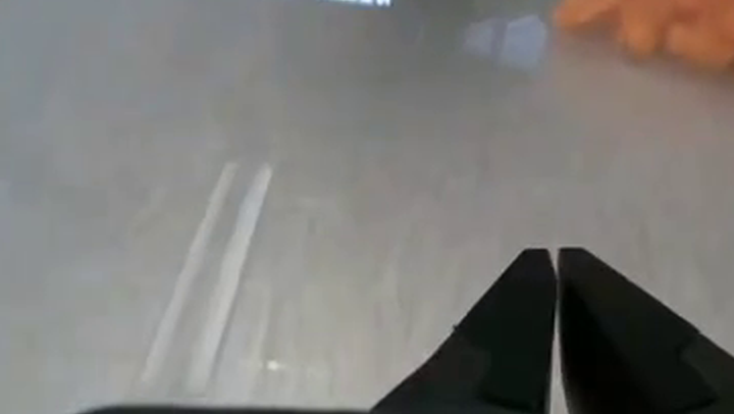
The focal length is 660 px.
<question>I want to know how far the point at (359, 298) is from the camera. Give it in centimetres. Leave out the unit.</question>
<answer>33</answer>
<question>So how far is the point at (292, 9) from the point at (571, 96) in centimetres? Leave out the unit.</question>
<answer>24</answer>
<question>How distant is the point at (555, 90) from the point at (160, 41) in centimetres? Leave out the unit.</question>
<answer>29</answer>
